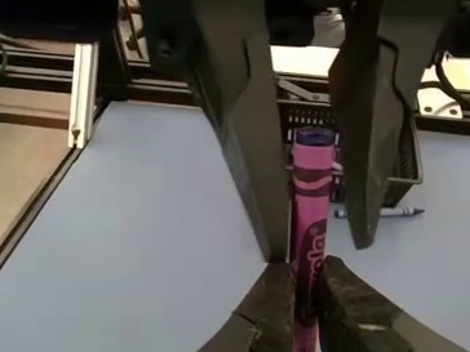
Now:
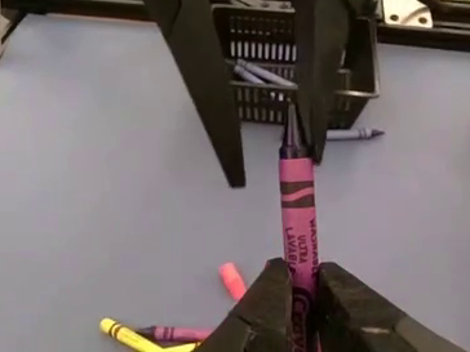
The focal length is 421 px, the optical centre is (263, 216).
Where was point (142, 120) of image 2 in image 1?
[213, 195]
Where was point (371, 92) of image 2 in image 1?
[415, 179]
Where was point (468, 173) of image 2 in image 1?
out of view
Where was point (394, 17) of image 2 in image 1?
[428, 109]
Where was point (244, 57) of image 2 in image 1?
[298, 141]
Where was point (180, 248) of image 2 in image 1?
hidden
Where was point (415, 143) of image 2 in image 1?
[452, 221]
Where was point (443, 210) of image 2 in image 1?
out of view
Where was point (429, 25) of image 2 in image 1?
[459, 116]
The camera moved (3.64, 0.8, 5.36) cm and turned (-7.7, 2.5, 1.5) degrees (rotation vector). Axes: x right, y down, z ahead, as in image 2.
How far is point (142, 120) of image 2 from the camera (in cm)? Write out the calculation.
In image 1: (213, 195)
Lens distortion: small
Corrected for the turn = (213, 195) rotated by (7.7, -2.5, -1.5) degrees = (192, 139)
Parallax in x = 192 − 142 = 50 px
Pixels from centre = 192 − 263 = -71 px
Depth = (focal length × move right − pixels from centre × move ahead) / parallax = (421 × 3.64 − (-71) × 5.36) / 50 = (1532.44 − (-380.56)) / 50 = 1913 / 50 = 38.3 cm
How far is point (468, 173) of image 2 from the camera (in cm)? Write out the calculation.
In image 1: out of view, so can't triangulate
Estimated depth ≈ 35.4 cm
